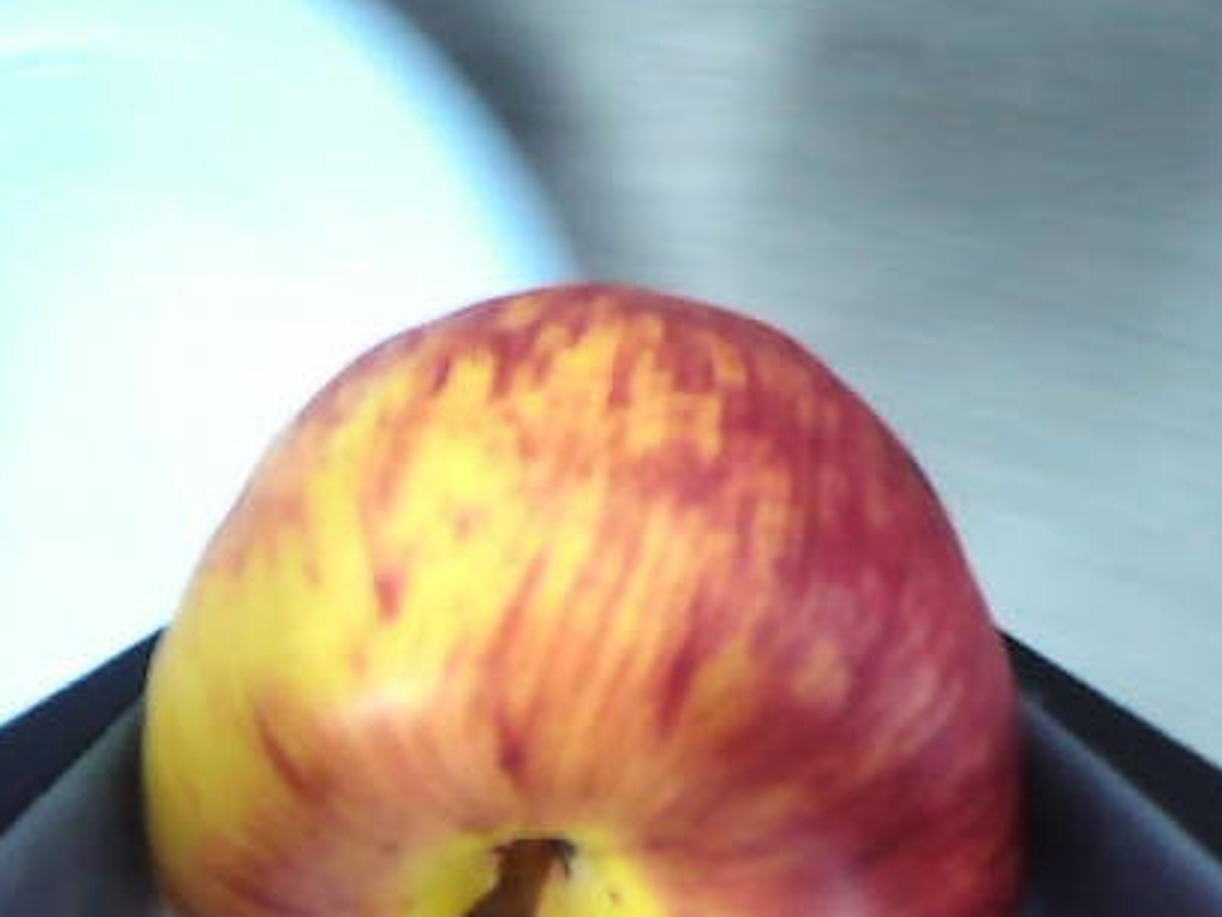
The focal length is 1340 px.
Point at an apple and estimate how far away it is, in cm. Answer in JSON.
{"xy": [581, 667], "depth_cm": 8.4}
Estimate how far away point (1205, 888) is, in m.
0.086
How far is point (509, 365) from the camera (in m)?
0.095
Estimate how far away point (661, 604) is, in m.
0.085
